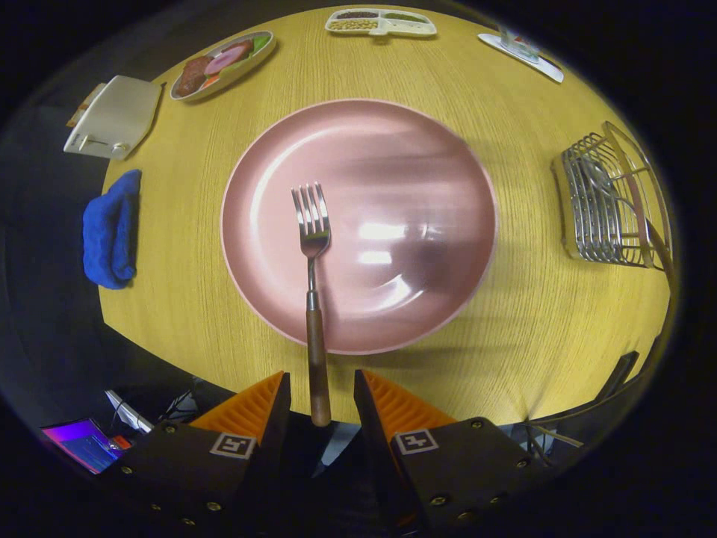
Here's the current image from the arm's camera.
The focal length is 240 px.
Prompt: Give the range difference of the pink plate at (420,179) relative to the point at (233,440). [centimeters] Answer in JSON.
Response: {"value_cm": 10.9}

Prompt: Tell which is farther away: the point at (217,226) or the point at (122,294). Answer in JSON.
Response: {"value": "point at (122,294)"}

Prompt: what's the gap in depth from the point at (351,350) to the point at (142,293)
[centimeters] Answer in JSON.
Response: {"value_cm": 8.9}

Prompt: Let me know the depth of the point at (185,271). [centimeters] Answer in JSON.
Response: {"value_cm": 22.2}

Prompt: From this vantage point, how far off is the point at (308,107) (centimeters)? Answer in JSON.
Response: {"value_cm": 15.1}

